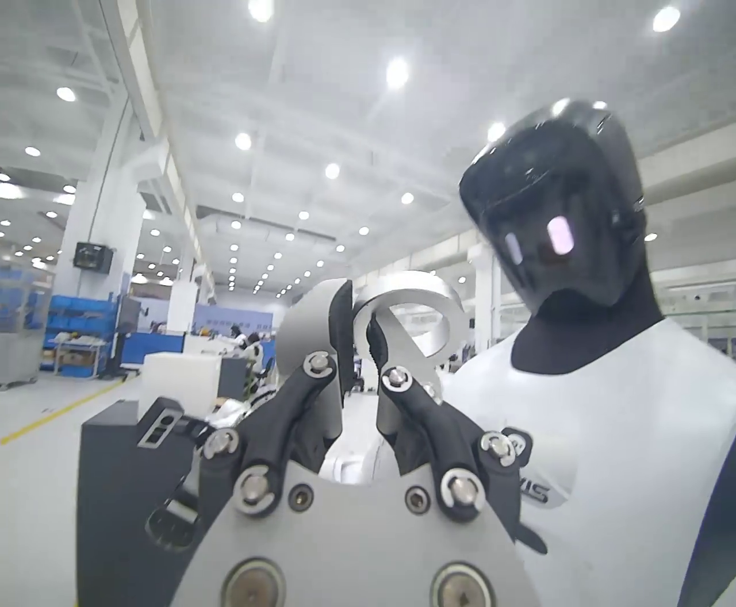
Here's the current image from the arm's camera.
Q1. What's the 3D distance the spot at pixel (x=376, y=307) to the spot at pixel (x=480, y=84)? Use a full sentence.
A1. The 3D distance between the spot at pixel (x=376, y=307) and the spot at pixel (x=480, y=84) comes to 4.88 meters.

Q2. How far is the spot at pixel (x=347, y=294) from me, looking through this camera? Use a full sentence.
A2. The spot at pixel (x=347, y=294) appears at a camera distance of 0.12 meters.

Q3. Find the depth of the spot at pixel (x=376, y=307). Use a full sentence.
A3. The distance between the camera and the spot at pixel (x=376, y=307) comes out to 0.13 meters.

